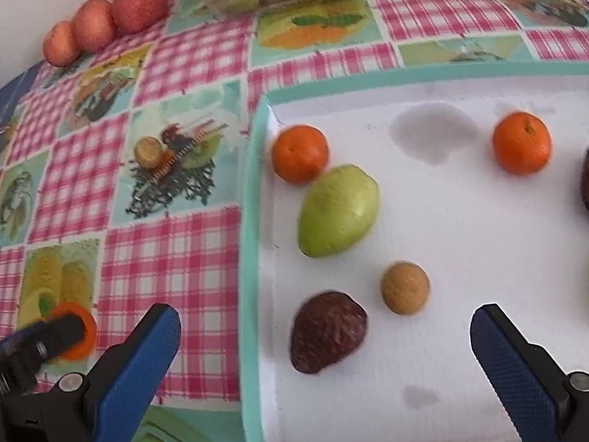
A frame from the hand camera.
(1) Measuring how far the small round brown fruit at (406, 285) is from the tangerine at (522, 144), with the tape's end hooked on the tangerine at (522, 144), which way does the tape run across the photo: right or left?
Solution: left
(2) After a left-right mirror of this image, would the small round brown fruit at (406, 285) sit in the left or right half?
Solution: left
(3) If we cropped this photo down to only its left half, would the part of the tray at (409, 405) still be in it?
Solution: no
